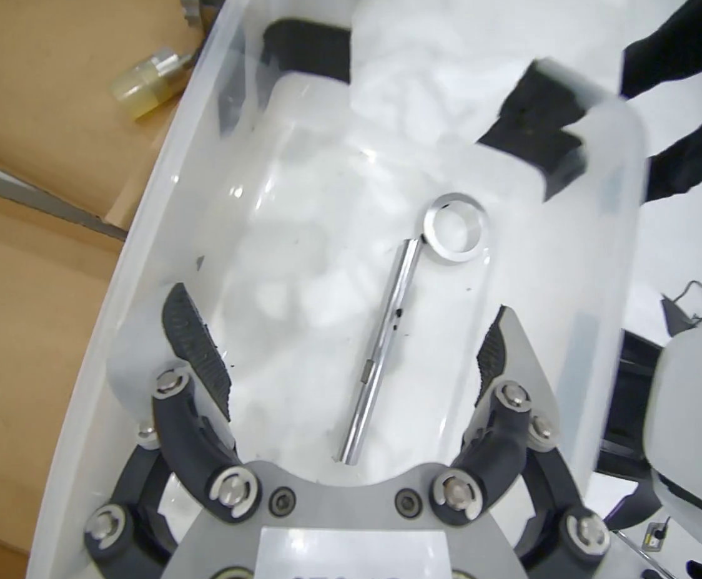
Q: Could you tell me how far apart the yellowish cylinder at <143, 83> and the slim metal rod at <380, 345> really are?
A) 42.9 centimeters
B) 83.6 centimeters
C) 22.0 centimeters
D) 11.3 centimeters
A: C) 22.0 centimeters
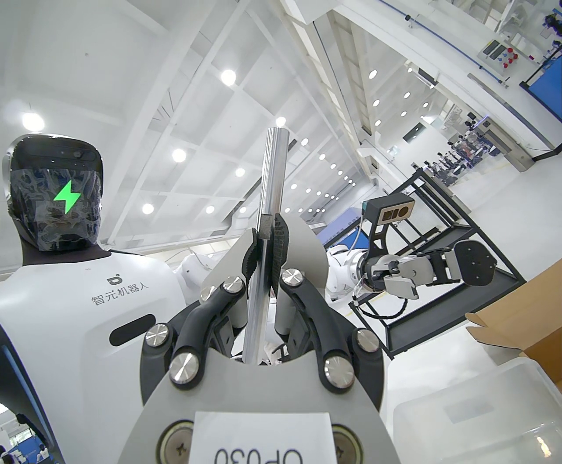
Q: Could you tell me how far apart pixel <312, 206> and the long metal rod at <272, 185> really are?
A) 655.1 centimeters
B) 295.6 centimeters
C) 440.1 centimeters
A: A) 655.1 centimeters
